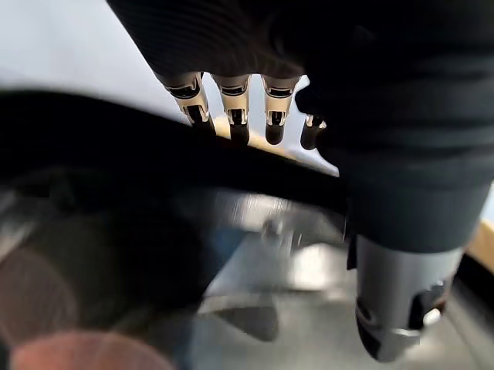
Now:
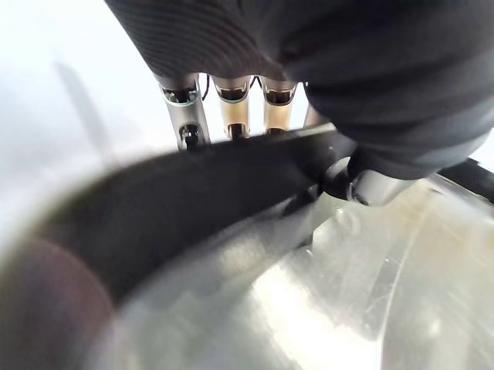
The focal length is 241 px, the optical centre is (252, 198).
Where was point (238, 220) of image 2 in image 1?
[189, 179]
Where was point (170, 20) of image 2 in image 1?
on the gripper
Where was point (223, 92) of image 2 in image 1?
on the gripper
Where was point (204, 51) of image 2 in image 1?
on the gripper
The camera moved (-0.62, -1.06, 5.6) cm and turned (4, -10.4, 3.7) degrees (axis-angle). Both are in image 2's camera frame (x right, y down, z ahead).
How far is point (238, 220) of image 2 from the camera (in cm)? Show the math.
Same point in image 1: (189, 179)
Lens distortion: small
Without the rotation = (189, 179) rotated by (-4, 10.4, -3.7) degrees = (234, 199)
Parallax in y = 199 − 220 = -21 px
Pixels from centre = 199 − 198 = 1 px
Depth = (focal length × move down − pixels from centre × move ahead) / parallax = (241 × (-1.06) − 1 × 5.6) / (-21) = (-255.46 − 5.6) / (-21) = -261.06 / (-21) = 12.4 cm
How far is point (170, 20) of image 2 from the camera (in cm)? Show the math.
Same point in image 1: it moves with the camera, so can't triangulate
Depth ≈ 6.6 cm
